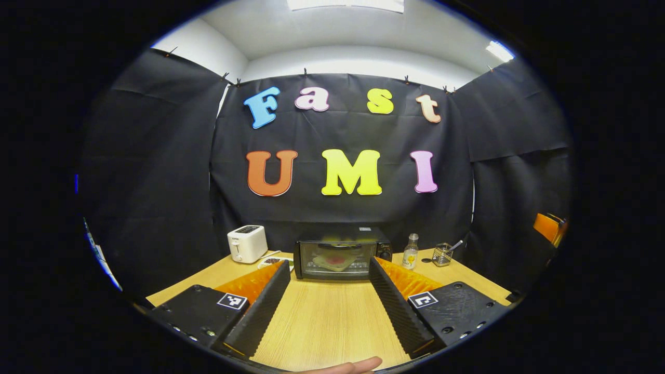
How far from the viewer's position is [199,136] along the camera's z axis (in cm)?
70.3

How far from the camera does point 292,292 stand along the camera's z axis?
0.45 meters

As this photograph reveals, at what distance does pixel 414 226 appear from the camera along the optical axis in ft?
2.85

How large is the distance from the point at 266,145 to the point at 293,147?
0.557 feet

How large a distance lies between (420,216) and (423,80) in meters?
1.27

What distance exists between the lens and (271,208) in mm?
876

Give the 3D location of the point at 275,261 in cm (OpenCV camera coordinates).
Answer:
(-24.3, 35.8, 64.5)

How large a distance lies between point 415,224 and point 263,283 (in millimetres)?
961

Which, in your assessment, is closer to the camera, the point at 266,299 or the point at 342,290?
the point at 266,299

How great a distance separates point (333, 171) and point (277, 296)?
842 millimetres

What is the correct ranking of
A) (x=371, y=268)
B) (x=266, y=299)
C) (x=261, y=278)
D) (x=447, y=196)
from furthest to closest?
(x=447, y=196), (x=371, y=268), (x=261, y=278), (x=266, y=299)

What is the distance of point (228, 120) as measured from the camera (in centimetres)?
85.7

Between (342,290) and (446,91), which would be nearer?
(342,290)

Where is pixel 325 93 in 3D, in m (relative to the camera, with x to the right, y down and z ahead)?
(-0.033, -0.733, 0.934)

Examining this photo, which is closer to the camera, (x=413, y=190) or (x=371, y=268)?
(x=371, y=268)

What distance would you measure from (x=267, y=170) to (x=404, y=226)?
868 mm

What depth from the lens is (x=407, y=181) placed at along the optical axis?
0.88m

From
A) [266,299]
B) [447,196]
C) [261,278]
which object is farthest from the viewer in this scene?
[447,196]

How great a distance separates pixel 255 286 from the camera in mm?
87

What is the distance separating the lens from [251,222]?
0.87 metres

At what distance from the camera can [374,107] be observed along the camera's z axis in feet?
3.07

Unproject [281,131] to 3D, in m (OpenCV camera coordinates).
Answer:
(-0.297, -0.411, 0.924)

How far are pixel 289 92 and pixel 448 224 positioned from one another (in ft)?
4.80
